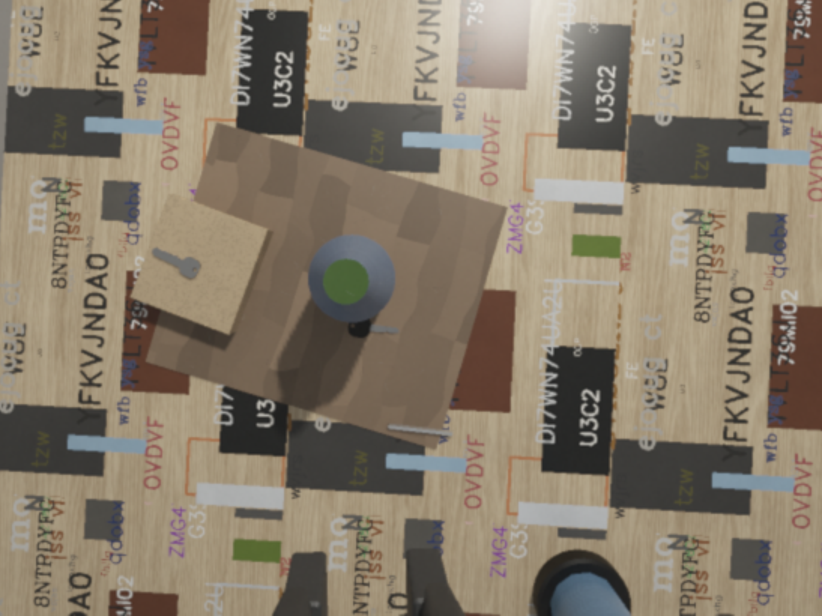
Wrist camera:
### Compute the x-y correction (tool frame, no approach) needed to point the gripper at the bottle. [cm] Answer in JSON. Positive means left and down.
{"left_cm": 0.7, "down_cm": -3.3}

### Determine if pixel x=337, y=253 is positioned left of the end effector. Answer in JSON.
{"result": true}

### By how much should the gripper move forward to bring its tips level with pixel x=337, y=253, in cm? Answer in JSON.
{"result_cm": 33.2}

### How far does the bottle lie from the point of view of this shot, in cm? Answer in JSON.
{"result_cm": 40.5}

